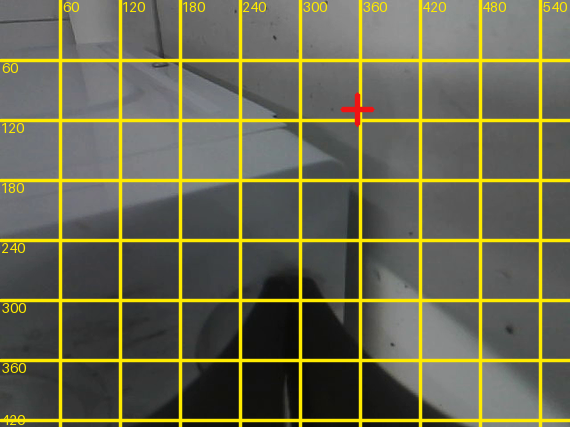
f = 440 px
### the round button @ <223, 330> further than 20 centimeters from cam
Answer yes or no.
no

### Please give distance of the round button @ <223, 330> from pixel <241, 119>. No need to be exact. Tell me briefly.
The vector from the round button @ <223, 330> to pixel <241, 119> has a length of 7 centimeters.

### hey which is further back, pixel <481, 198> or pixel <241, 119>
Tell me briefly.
Of pixel <481, 198> and pixel <241, 119>, the one farther from the camera is pixel <241, 119>.

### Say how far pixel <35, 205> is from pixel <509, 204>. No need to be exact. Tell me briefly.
The vector from pixel <35, 205> to pixel <509, 204> has a length of 10 centimeters.

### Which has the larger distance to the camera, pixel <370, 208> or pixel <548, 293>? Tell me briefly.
Of the pair pixel <370, 208> and pixel <548, 293>, the one farther out is pixel <370, 208>.

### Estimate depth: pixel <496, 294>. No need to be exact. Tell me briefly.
The depth of pixel <496, 294> is 10 centimeters.

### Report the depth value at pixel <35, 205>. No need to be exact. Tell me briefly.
Along the camera's viewing axis, pixel <35, 205> is 9 centimeters out.

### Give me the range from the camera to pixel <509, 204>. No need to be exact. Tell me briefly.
Relative to the camera, pixel <509, 204> sits at a depth of 10 centimeters.

